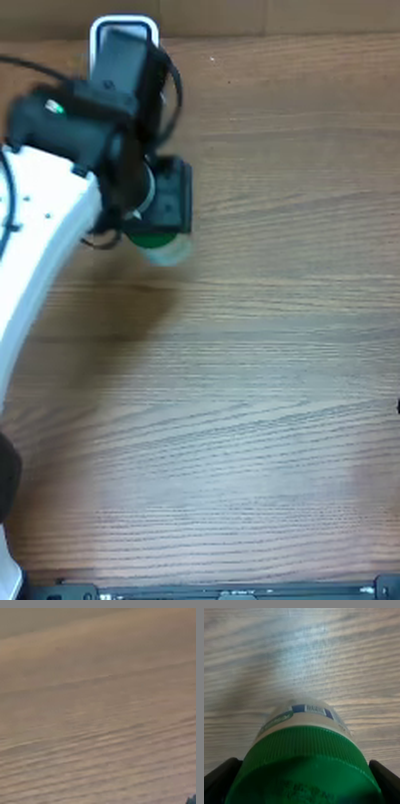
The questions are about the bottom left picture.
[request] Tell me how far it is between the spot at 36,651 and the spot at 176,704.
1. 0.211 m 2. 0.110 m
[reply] 1
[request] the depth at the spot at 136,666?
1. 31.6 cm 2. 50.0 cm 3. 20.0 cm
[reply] 2
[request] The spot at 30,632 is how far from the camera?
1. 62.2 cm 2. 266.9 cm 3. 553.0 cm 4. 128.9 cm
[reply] 1
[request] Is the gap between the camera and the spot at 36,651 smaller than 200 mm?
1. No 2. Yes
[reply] 1
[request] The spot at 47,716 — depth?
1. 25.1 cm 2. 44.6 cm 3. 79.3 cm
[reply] 2
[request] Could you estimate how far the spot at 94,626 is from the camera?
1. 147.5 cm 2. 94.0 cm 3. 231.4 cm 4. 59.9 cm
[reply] 4
